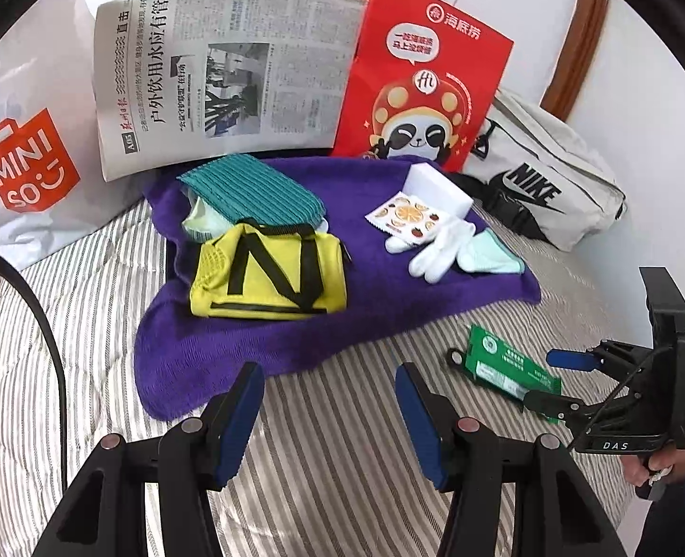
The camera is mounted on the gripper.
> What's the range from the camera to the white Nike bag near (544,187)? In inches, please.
14.6in.
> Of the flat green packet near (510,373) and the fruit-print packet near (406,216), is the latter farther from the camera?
Yes.
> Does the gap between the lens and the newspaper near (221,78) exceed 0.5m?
No.
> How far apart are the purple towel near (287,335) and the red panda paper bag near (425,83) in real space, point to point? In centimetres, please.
33.8cm.
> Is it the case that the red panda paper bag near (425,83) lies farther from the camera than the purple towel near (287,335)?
Yes.
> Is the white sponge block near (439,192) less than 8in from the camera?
No.
